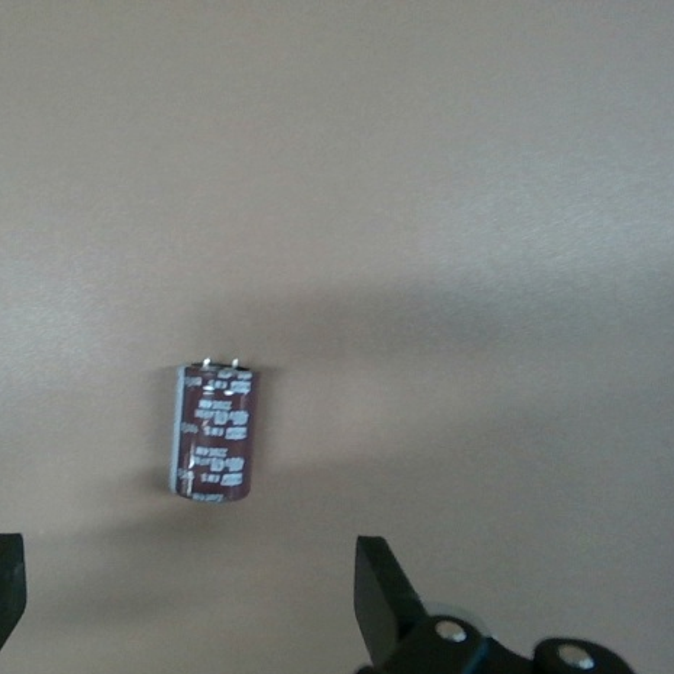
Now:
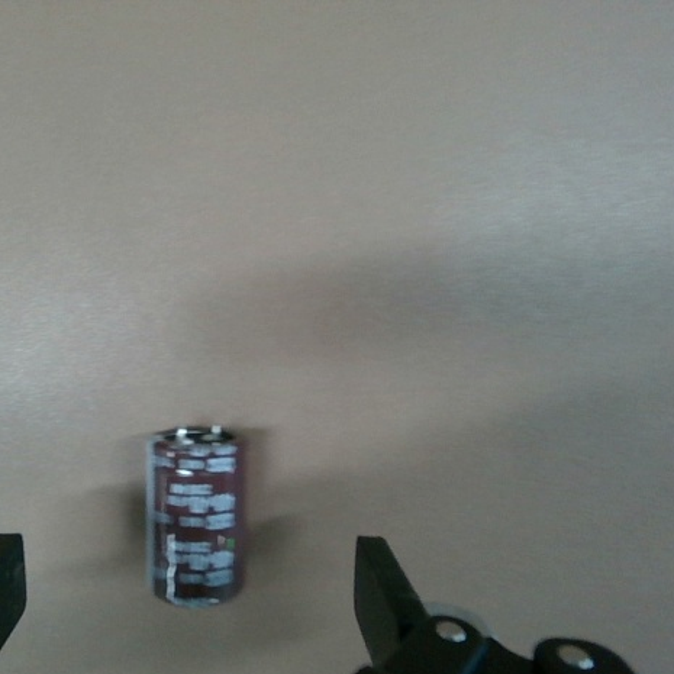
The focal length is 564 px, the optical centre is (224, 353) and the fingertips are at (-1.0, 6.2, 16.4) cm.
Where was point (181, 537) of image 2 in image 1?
[203, 444]
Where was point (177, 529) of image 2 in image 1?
[201, 437]
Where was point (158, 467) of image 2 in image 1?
[188, 387]
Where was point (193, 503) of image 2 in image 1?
[216, 416]
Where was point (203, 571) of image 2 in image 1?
[220, 473]
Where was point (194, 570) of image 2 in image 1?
[213, 471]
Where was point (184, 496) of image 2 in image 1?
[209, 410]
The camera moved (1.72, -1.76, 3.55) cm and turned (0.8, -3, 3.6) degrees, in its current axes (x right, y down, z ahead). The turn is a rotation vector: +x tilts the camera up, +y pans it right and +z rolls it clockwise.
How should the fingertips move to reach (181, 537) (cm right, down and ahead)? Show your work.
Same point in image 1: (203, 444)
Lens distortion: small
Corrected for the turn = (203, 444) rotated by (-0.8, 3, -3.6) degrees = (239, 452)
Disparity in y = 452 − 537 = -85 px
Pixels from centre = 452 − 353 = 99 px
Depth = (focal length × move down − pixels from centre × move ahead) / disparity = (564 × (-1.76) − 99 × 3.55) / (-85) = (-992.64 − 351.45) / (-85) = -1344.09 / (-85) = 15.8 cm
Right of the camera = (x − centre x) × depth / focal length = (181 − 224) × 15.8 / 564 = -1.2 cm
Down from the camera = (y − centre y) × depth / focal length = (537 − 353) × 15.8 / 564 = 5.2 cm
Offset = (right, down, depth) − fingertips = (-1.2, 5.2, 15.8) − (-1.0, 6.2, 16.4) = (-0.2, -1.0, -0.6) cm
Between the fingers? maybe
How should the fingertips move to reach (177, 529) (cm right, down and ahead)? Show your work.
Same point in image 1: (201, 437)
Lens distortion: small
Corrected for the turn = (201, 437) rotated by (-0.8, 3, -3.6) degrees = (236, 445)
Disparity in y = 445 − 529 = -84 px
Pixels from centre = 445 − 353 = 92 px
Depth = (focal length × move down − pixels from centre × move ahead) / disparity = (564 × (-1.76) − 92 × 3.55) / (-84) = (-992.64 − 326.6) / (-84) = -1319.24 / (-84) = 15.7 cm
Right of the camera = (x − centre x) × depth / focal length = (177 − 224) × 15.7 / 564 = -1.3 cm
Down from the camera = (y − centre y) × depth / focal length = (529 − 353) × 15.7 / 564 = 4.9 cm
Offset = (right, down, depth) − fingertips = (-1.3, 4.9, 15.7) − (-1.0, 6.2, 16.4) = (-0.3, -1.3, -0.7) cm
Between the fingers? maybe
